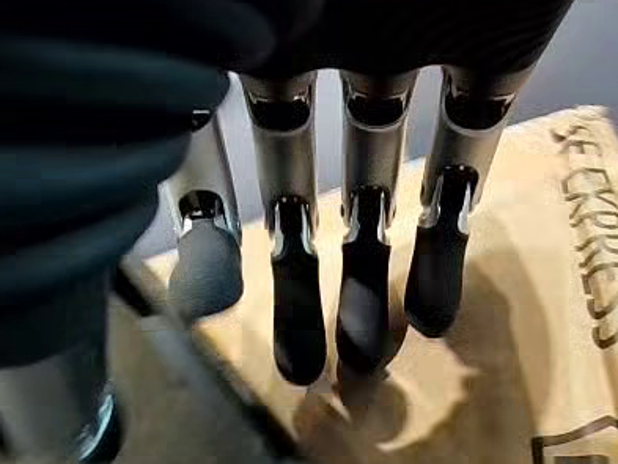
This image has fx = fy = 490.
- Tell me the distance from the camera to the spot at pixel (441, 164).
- The camera is 12.7 cm from the spot at pixel (441, 164).
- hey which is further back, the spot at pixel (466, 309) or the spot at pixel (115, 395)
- The spot at pixel (466, 309) sits farther back.
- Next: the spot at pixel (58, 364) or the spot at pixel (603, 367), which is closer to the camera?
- Closer: the spot at pixel (58, 364)
